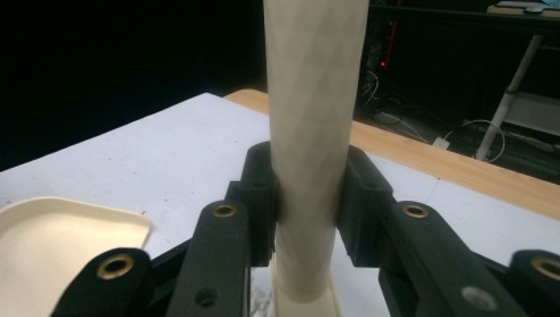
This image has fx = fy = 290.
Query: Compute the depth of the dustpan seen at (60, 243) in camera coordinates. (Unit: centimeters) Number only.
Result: 23.8
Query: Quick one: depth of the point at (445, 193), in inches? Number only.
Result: 11.4
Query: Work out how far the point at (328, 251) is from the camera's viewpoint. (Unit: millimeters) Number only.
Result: 108
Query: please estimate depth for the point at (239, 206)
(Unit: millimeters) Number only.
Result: 73
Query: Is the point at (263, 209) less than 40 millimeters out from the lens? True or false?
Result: false
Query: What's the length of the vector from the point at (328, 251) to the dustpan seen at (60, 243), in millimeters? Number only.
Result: 243
